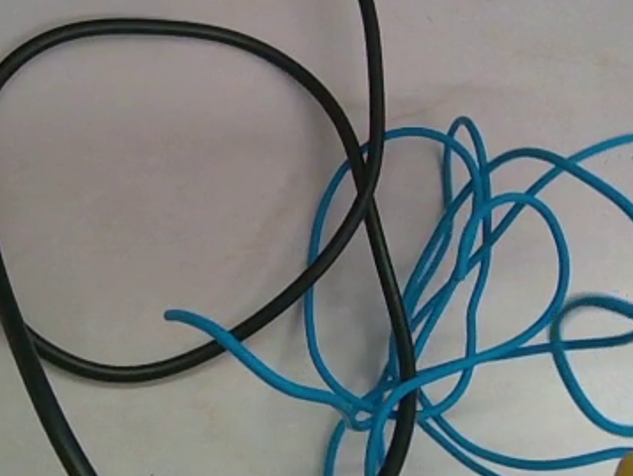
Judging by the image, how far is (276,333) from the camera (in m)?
0.15

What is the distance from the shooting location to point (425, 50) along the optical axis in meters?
0.17

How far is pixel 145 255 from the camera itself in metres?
0.14

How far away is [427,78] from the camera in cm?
17.1

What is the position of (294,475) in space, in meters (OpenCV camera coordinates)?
(-0.005, 0.049, 0.143)

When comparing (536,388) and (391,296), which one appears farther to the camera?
(536,388)

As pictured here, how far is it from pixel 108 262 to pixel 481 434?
3.64 inches

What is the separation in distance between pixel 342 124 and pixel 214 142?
0.03 metres

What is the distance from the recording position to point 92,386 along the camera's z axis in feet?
0.42

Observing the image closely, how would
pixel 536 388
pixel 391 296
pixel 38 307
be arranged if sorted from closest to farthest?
pixel 38 307 → pixel 391 296 → pixel 536 388

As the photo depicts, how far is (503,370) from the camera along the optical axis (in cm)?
16.8

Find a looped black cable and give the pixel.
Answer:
[158, 30]

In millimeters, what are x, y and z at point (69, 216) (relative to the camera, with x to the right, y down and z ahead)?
(-48, -4, 132)

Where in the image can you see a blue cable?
(476, 269)

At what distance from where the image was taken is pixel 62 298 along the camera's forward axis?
0.13m

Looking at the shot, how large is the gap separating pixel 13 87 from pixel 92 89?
0.61 inches

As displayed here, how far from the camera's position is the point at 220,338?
0.14m

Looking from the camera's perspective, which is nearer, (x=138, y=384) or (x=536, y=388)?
(x=138, y=384)

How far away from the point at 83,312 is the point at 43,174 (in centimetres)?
2.8
